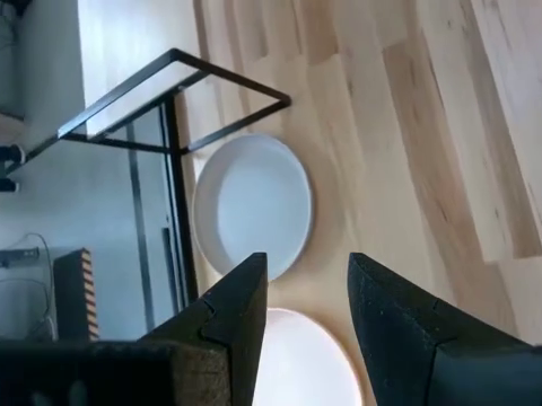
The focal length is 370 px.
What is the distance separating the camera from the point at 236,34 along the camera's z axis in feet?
1.65

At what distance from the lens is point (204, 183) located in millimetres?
503

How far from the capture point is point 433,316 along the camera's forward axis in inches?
2.61

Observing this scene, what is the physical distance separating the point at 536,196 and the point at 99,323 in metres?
2.48

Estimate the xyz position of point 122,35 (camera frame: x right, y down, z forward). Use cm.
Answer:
(-16.2, -18.4, 40.3)

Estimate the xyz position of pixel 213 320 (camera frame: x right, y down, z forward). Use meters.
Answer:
(-0.010, 0.021, 0.065)

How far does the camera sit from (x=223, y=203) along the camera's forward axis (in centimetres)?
50.0

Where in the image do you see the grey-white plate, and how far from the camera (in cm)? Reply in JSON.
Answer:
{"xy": [253, 209], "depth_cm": 46.9}

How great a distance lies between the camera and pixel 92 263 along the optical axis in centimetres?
237.8

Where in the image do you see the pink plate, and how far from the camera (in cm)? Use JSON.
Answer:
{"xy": [299, 361], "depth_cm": 41.7}

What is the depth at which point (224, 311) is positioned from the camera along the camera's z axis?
6.9 cm

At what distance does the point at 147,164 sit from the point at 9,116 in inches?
72.79

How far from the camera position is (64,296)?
2.56m

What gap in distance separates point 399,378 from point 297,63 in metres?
0.42

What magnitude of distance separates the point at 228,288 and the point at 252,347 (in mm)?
13

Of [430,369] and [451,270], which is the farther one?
[451,270]

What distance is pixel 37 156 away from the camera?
9.691ft

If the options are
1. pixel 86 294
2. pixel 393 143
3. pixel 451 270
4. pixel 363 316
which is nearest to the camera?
pixel 363 316

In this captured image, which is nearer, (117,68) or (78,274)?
(117,68)
